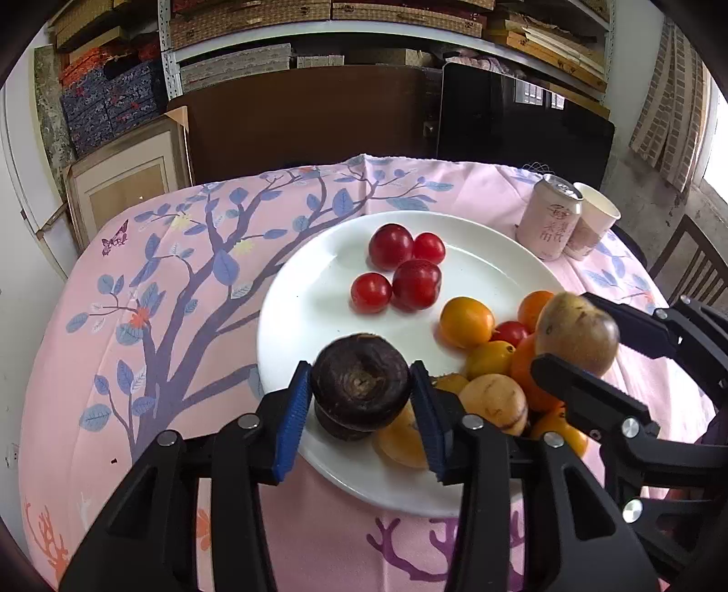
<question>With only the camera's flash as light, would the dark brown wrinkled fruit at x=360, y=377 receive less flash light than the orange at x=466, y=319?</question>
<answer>no</answer>
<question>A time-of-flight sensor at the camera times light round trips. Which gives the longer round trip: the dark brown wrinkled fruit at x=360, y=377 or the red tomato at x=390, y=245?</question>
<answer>the red tomato</answer>
